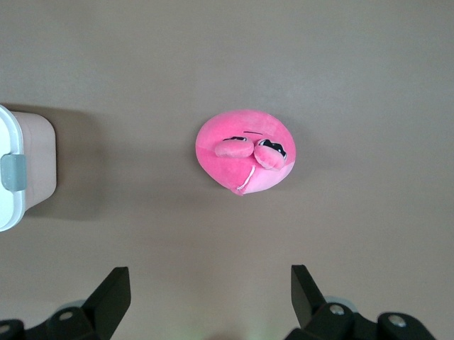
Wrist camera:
Distance from camera: which is greater, the box located at (25,171) or the toy located at (246,150)? -> The box
Is the toy located at (246,150)'s width bigger than 12 centimetres? -> Yes
